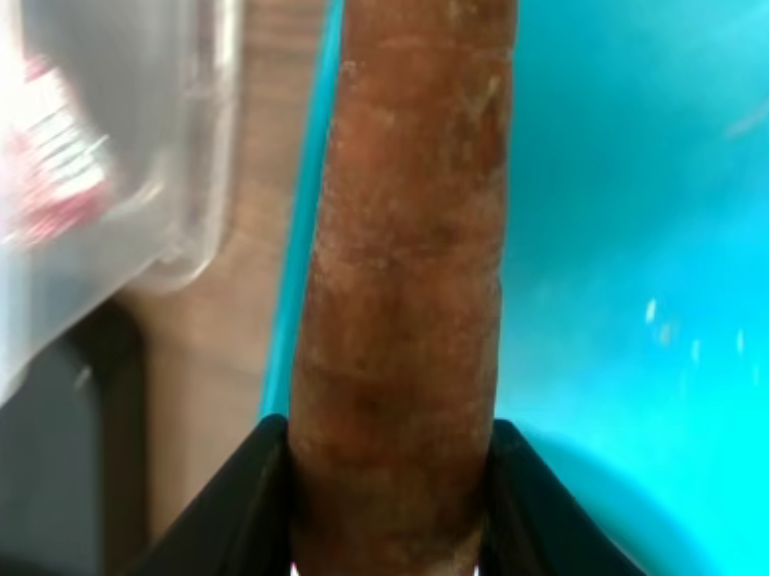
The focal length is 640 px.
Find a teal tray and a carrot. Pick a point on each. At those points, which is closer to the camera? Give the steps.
Teal tray: pixel (762, 349), depth ≈ 19.9 cm
Carrot: pixel (392, 400), depth ≈ 7.9 cm
Comparison: 7.9 < 19.9
Answer: carrot
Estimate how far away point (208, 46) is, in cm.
21.0
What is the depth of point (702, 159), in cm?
18.7
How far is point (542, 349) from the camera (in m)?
0.216
